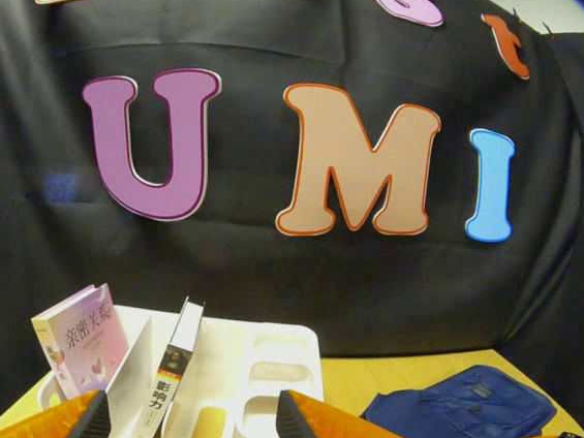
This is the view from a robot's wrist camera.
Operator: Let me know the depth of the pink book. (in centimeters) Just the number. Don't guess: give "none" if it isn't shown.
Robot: 32.4
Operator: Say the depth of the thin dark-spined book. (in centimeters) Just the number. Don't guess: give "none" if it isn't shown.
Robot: 29.8
